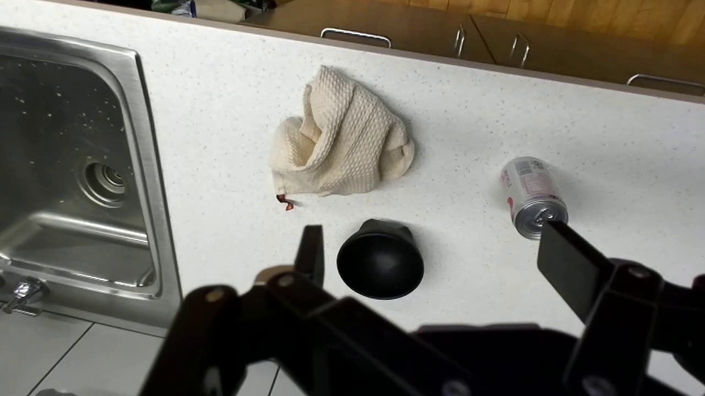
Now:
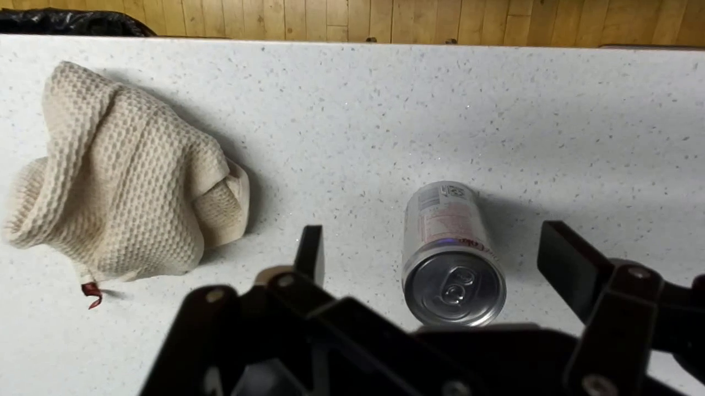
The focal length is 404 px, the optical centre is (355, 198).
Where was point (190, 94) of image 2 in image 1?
[384, 87]
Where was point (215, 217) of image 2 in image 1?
[385, 164]
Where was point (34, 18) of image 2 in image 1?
out of view
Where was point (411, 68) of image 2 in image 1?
[526, 90]
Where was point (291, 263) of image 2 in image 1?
[419, 195]
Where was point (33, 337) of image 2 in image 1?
[229, 225]
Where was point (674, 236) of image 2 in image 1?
[655, 202]
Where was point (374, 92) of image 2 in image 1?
[500, 101]
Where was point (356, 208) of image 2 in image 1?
[470, 167]
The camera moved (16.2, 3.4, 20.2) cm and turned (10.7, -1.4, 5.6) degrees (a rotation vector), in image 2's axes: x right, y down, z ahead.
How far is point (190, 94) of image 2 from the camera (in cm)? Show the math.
Same point in image 1: (384, 87)
Lens distortion: small
Without the rotation = (384, 87) rotated by (-10.7, 1.4, -5.6) degrees = (386, 162)
Shift in x = 386 - 190 = 196 px
Pixels from centre = 386 - 355 = 31 px
Depth = (focal length · move right - pixels from centre · move ahead) / shift = (404 · 16.2 - 31 · 20.2) / 196 = (6544.8 - 626.2) / 196 = 5918.6 / 196 = 30.2 cm
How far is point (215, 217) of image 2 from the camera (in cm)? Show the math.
Same point in image 1: (385, 164)
Lens distortion: small
Without the rotation = (385, 164) rotated by (-10.7, 1.4, -5.6) degrees = (395, 236)
Shift in x = 395 - 215 = 180 px
Pixels from centre = 395 - 355 = 40 px
Depth = (focal length · move right - pixels from centre · move ahead) / shift = (404 · 16.2 - 40 · 20.2) / 180 = (6544.8 - 808) / 180 = 5736.8 / 180 = 31.9 cm
